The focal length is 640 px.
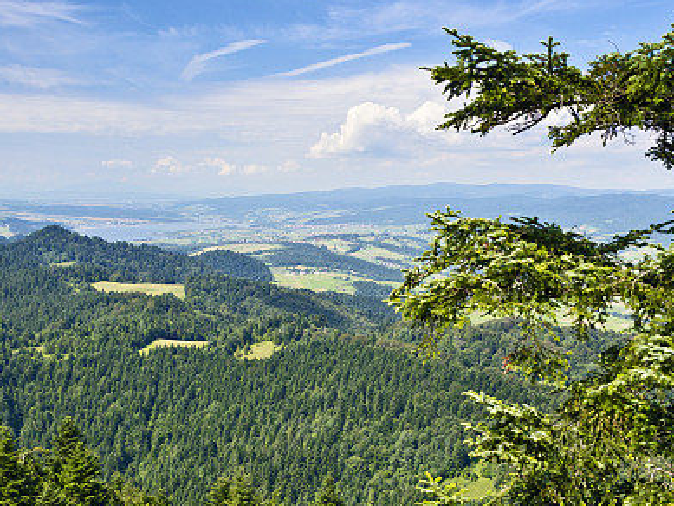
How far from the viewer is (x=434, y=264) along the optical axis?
8663 millimetres

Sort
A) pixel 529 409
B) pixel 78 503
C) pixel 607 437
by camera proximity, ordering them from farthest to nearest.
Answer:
pixel 78 503
pixel 529 409
pixel 607 437

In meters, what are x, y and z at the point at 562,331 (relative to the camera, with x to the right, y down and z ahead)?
(3.21, 1.13, 8.69)

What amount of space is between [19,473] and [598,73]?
57588mm

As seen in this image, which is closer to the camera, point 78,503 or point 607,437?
point 607,437

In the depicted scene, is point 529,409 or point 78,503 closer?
point 529,409

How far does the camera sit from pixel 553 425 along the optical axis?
7.98m

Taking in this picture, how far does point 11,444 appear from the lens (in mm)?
55482

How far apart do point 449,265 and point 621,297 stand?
229 cm

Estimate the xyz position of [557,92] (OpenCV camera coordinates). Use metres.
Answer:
(3.07, -2.16, 8.87)

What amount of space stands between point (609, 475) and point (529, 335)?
211cm

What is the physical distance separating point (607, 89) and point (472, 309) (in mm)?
3483

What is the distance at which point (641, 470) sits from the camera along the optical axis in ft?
24.5

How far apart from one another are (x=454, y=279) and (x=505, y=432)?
2227mm

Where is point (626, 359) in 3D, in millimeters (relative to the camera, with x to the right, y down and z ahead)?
(3376, 1245, 7018)

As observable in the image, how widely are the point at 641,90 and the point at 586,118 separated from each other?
82 cm

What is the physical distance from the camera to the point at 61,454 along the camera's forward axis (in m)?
60.7

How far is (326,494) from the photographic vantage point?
56.7 m

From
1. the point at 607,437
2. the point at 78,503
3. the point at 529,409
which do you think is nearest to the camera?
the point at 607,437

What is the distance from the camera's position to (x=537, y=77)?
8761mm

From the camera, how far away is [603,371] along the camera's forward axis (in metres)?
8.34

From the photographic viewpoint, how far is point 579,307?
7730mm

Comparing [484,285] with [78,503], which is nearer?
[484,285]
